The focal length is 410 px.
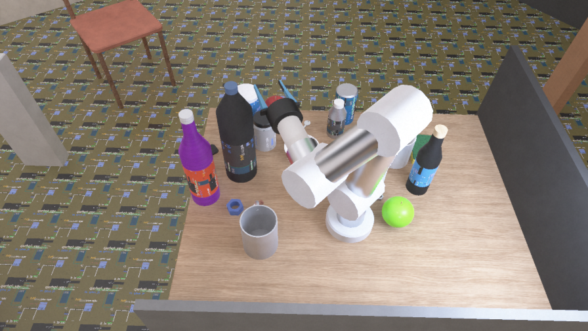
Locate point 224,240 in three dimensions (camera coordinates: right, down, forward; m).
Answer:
(-0.176, 0.189, 1.018)

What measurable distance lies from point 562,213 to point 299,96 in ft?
6.680

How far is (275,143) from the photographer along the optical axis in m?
1.215

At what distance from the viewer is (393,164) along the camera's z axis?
3.816 feet

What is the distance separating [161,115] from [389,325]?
221.1 cm

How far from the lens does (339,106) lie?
1.156 m

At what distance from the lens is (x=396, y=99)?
698 mm

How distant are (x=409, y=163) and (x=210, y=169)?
0.576 m

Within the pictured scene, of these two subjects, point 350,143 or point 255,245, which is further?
point 255,245

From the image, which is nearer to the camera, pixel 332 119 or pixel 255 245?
pixel 255 245

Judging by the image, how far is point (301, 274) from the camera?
3.167ft

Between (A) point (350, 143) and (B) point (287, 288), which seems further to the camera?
(B) point (287, 288)

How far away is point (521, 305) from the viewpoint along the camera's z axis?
3.051 feet

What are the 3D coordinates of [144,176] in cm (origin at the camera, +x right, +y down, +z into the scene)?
(-85.7, 6.2, 231.6)

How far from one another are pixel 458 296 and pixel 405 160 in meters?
0.390

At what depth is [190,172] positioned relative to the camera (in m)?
0.972

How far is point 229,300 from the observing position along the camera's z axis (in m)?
0.923
